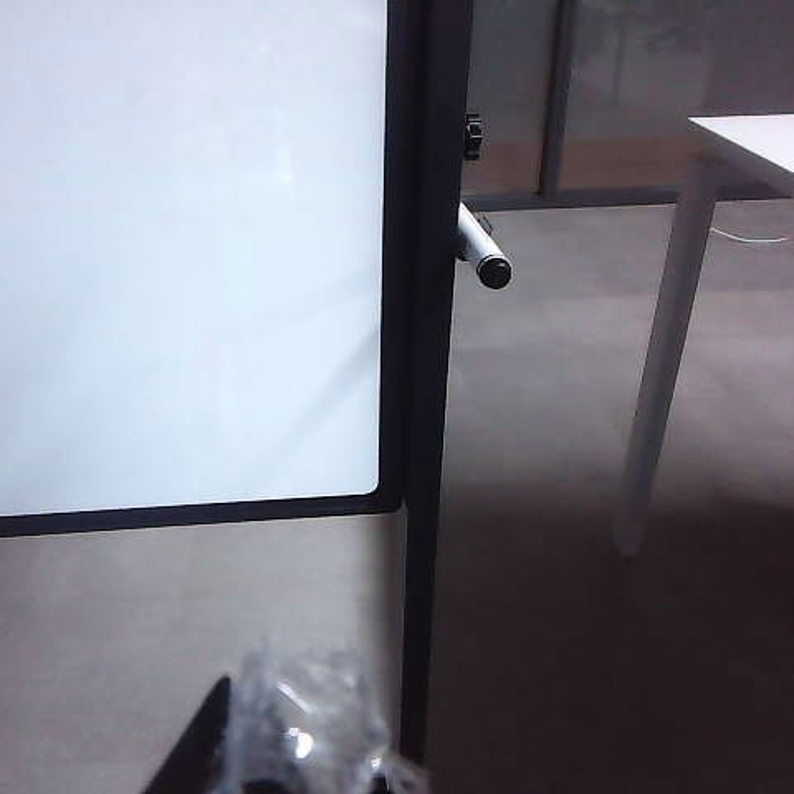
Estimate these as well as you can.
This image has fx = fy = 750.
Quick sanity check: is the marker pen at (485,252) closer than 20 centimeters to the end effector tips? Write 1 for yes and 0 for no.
0
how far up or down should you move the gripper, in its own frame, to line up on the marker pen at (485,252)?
4.9 centimeters down
